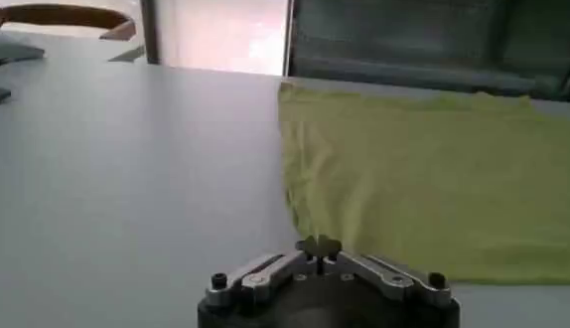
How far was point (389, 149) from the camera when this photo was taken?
18.47 inches

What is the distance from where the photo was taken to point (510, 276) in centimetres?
27.4

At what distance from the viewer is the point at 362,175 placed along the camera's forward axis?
15.95 inches

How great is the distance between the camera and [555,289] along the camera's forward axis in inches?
10.71

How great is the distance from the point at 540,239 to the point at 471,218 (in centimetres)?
6.6

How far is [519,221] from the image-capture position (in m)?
0.337

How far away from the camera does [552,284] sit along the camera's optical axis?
277mm

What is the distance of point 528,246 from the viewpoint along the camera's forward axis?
0.306 metres

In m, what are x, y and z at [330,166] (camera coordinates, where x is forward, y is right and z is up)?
(0.418, 0.058, -0.003)

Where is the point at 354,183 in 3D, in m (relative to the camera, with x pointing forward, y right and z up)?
(0.389, 0.083, -0.023)

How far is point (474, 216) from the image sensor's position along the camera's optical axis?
1.119 feet

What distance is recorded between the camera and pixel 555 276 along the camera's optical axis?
0.278m

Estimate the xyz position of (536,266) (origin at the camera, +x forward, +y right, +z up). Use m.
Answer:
(0.287, 0.230, -0.094)
